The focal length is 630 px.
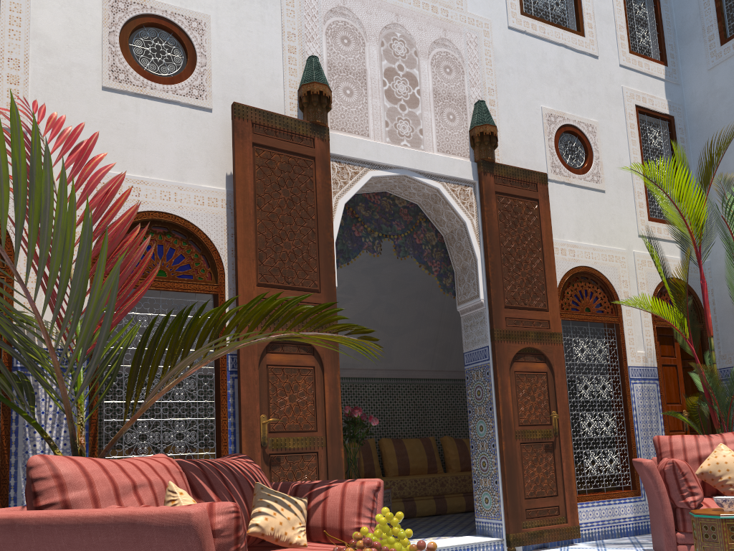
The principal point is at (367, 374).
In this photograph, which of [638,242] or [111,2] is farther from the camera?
[638,242]

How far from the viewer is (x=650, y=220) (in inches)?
194

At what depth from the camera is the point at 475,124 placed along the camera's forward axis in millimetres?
4139

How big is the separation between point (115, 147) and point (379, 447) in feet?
12.2

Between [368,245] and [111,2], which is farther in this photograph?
[368,245]

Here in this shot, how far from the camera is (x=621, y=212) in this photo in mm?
4778

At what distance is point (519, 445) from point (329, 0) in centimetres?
297

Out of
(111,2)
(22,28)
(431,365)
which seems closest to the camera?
(22,28)

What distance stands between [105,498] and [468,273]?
3040 mm

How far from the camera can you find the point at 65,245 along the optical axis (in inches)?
72.5

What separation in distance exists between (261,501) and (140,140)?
2.04 metres

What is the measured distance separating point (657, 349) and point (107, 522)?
442 cm

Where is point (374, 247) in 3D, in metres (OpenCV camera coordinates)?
(0.05, -0.82, 4.06)

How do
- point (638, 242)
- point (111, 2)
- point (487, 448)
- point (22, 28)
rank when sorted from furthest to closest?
point (638, 242) > point (487, 448) > point (111, 2) > point (22, 28)

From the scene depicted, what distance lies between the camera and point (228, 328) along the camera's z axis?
240 cm

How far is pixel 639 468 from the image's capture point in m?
3.38

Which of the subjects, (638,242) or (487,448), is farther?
(638,242)

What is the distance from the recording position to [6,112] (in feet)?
9.55

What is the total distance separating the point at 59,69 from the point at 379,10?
6.60 ft

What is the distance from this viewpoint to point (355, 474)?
4.48 m

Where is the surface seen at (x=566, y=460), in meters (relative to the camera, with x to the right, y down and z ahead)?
(1.30, 0.56, 4.09)

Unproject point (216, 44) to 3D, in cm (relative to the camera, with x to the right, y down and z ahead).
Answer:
(-82, -181, 345)

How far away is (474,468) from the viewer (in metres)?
4.12
